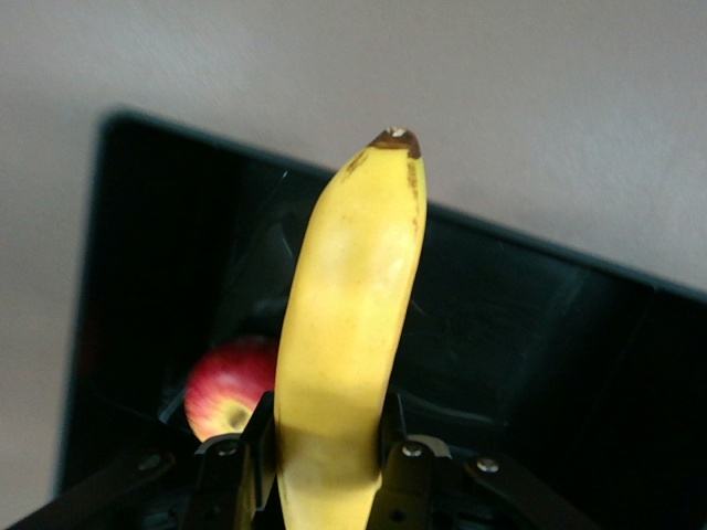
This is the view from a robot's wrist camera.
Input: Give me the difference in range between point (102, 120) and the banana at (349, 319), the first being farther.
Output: 15 centimetres
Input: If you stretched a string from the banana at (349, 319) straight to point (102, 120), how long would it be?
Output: 25 centimetres
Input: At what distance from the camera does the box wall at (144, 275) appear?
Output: 24 centimetres
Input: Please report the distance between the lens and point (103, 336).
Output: 22 centimetres
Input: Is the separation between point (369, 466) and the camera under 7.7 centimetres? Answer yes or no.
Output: no
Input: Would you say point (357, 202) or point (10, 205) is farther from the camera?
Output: point (10, 205)
